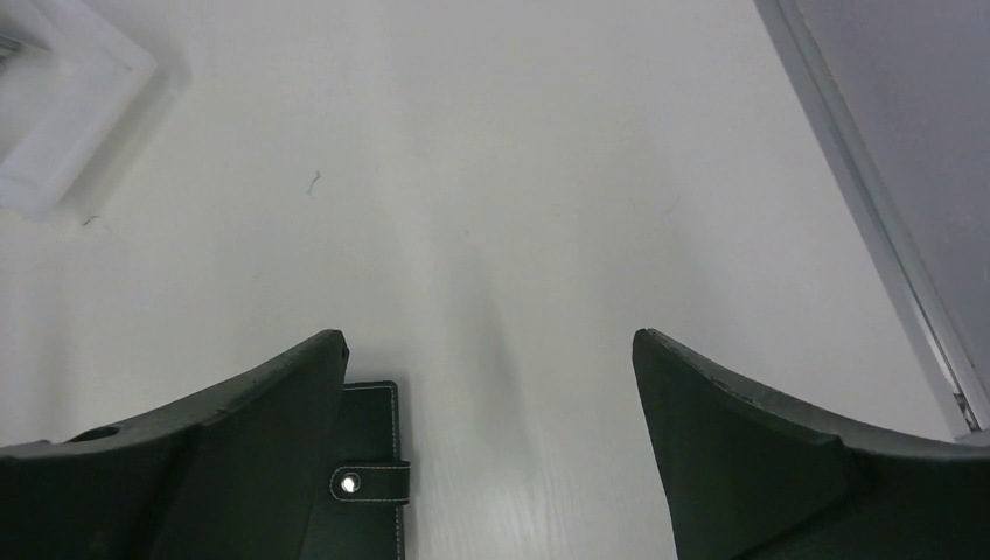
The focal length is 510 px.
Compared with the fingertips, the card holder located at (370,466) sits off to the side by 6.4 centimeters left.
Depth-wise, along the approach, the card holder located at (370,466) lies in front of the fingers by 1.2 centimeters.
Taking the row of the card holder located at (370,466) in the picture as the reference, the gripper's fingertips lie above it.
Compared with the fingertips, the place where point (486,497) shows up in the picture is lower.
